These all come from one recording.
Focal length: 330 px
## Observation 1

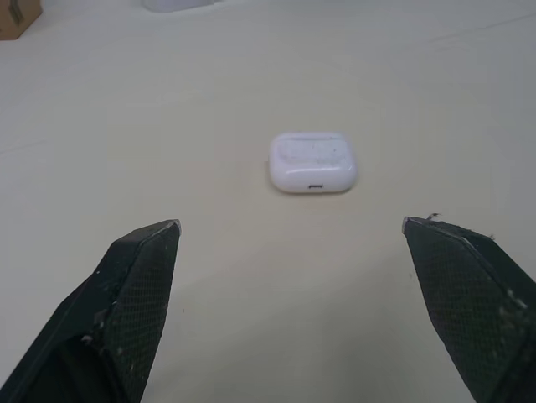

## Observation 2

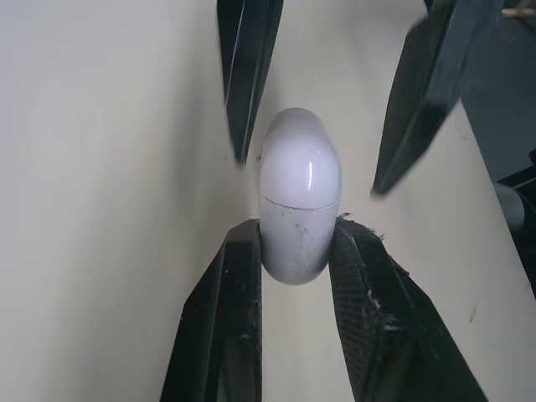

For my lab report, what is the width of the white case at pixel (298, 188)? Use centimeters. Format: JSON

{"answer_cm": 1.9}

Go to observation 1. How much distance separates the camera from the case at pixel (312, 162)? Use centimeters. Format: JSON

{"answer_cm": 19.6}

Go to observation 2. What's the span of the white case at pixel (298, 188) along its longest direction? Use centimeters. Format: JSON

{"answer_cm": 4.8}

